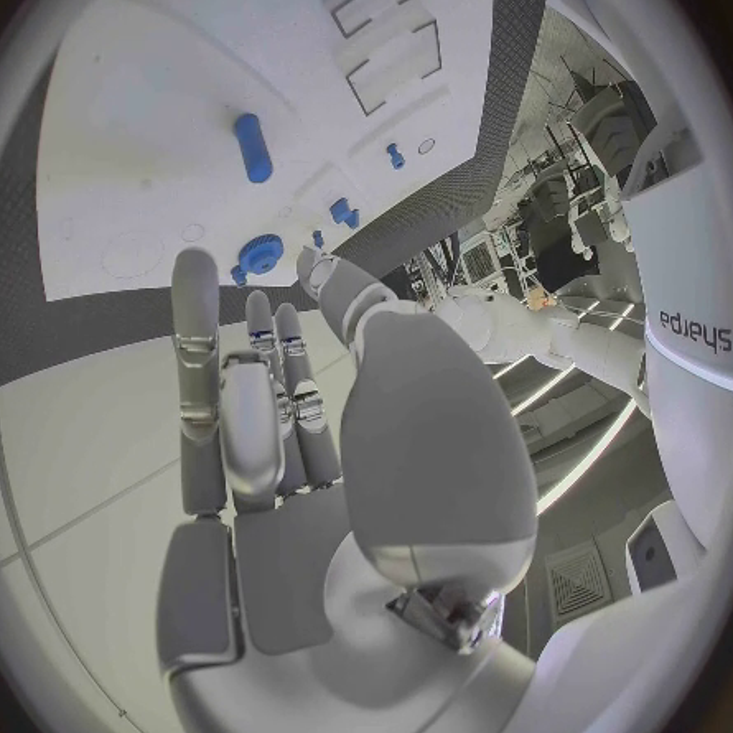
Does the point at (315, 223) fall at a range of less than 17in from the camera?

yes

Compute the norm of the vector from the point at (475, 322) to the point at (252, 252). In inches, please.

13.4in

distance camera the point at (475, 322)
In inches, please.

13.5in

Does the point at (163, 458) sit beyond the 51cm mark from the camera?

yes

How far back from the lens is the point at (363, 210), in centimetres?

27.9cm

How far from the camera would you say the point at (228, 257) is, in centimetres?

22.7cm

